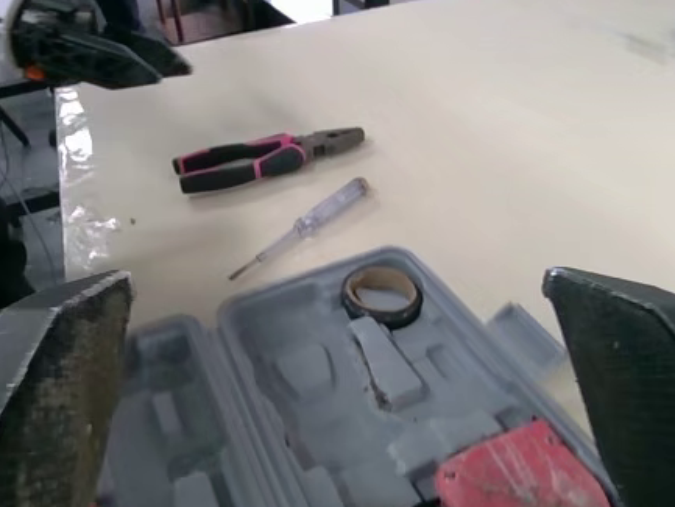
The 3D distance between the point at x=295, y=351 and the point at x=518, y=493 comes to 0.127 metres.
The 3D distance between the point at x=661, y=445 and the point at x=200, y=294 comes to 0.324 metres.
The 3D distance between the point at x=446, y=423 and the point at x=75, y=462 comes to 0.224 metres.
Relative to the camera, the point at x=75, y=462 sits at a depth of 0.071 metres.
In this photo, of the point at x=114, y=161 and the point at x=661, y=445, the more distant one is the point at x=114, y=161.
